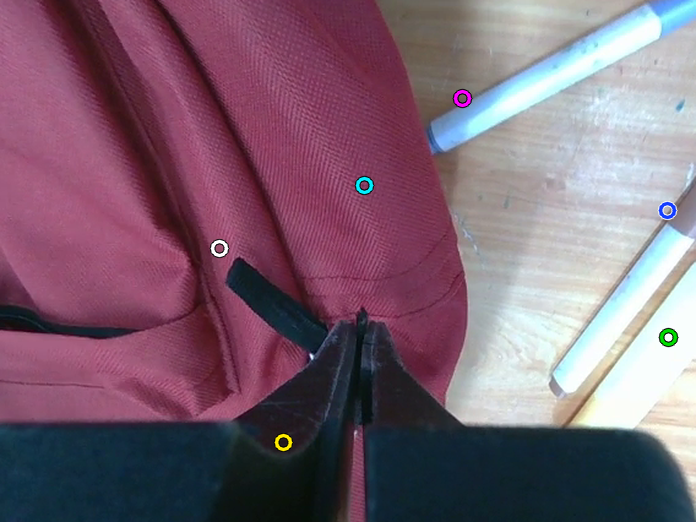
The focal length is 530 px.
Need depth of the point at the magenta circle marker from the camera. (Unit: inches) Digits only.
8.2

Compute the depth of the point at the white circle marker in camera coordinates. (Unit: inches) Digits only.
7.3

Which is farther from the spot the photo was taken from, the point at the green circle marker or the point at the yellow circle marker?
point at the green circle marker

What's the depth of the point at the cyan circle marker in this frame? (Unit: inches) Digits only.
6.0

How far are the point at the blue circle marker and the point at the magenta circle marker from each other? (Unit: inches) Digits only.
3.7

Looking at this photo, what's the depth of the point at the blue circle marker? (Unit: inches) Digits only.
8.0

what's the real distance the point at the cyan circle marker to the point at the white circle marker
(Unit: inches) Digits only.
2.4

